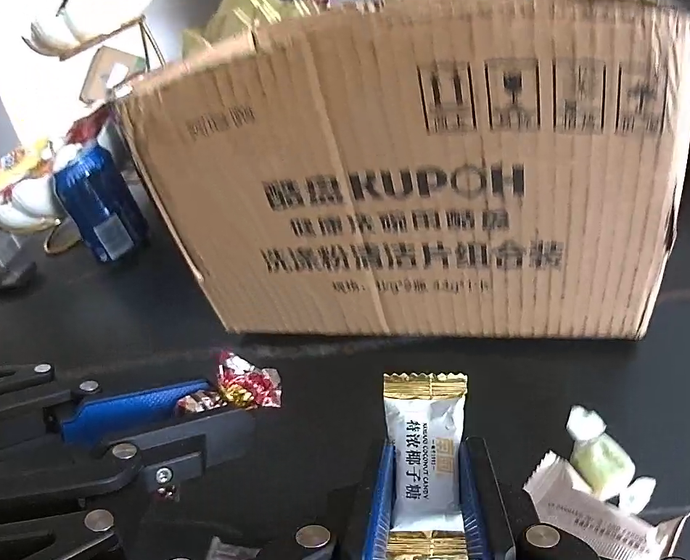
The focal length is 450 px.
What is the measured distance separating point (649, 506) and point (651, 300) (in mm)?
89

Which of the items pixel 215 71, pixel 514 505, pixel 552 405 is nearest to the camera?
pixel 514 505

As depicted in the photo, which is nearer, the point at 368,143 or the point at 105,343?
the point at 368,143

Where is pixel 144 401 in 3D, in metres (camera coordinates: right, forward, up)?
(-0.069, 0.136, -0.038)

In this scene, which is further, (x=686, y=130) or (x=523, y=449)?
(x=523, y=449)

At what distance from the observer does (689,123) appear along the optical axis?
0.361ft

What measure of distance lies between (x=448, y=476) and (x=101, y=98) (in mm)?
2420

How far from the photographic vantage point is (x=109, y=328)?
1.041 feet

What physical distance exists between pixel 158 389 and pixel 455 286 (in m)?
0.13

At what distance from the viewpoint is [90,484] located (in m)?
0.09

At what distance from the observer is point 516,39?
113 millimetres

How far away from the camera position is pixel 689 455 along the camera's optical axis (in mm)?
132

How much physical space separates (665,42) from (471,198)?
0.09 metres

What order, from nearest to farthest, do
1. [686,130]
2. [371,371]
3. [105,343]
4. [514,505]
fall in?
[514,505], [686,130], [371,371], [105,343]

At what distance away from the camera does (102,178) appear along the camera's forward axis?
1.148ft

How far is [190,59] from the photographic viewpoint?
0.718ft

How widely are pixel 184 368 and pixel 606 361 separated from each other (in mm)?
233

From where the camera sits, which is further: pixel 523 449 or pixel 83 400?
pixel 523 449

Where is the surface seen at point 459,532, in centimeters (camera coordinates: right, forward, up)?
(2.7, 9.8, -6.4)

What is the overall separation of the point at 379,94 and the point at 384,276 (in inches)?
3.24

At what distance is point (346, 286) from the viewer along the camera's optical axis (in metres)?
0.20

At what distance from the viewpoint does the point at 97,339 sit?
313 mm

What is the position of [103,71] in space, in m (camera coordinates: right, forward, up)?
(-1.261, 1.854, 1.068)
